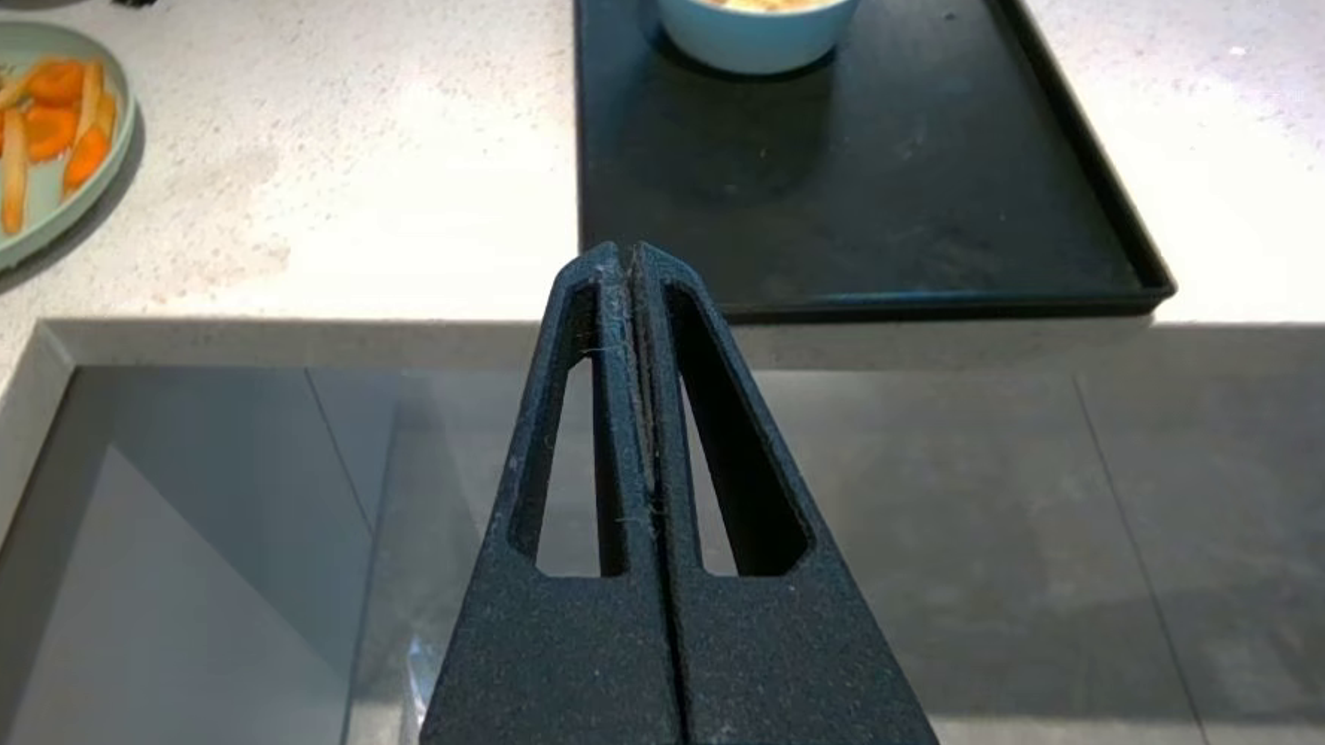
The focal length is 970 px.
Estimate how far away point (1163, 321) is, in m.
0.43
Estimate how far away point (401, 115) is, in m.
0.52
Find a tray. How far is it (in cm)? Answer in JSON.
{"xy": [875, 186], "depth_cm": 46.8}
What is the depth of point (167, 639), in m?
0.61
